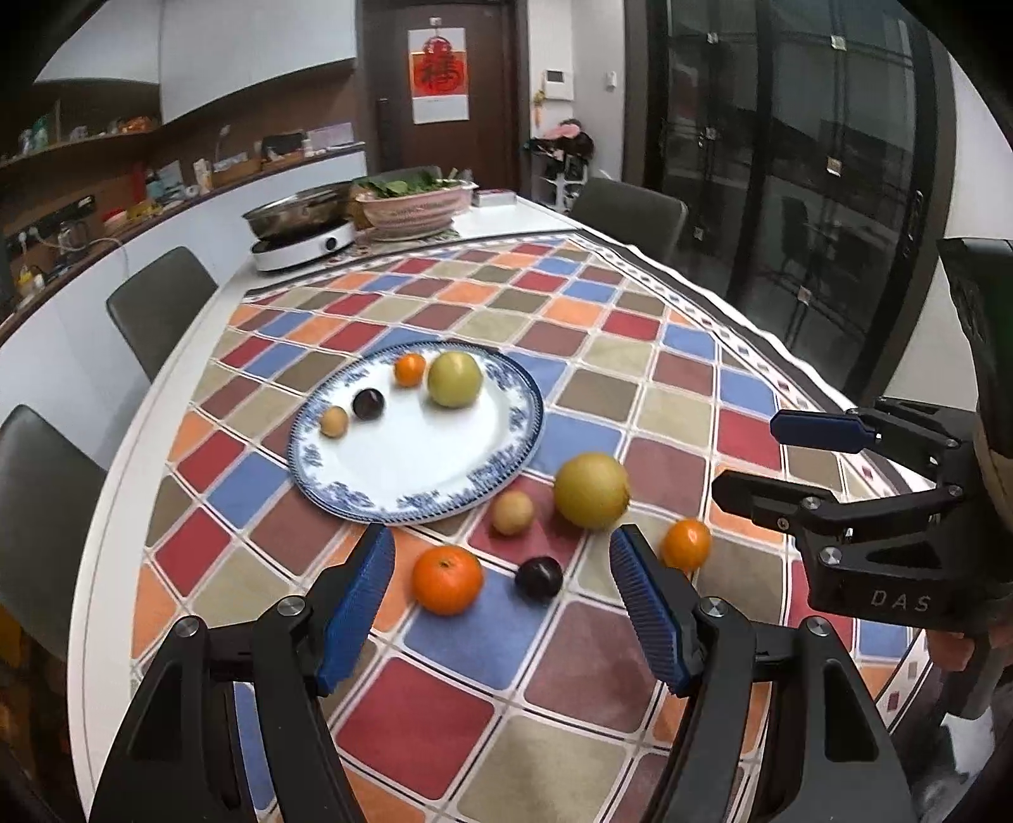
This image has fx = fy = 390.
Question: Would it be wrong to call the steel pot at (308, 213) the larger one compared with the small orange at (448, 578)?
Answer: no

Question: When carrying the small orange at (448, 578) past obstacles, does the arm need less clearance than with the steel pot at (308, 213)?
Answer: yes

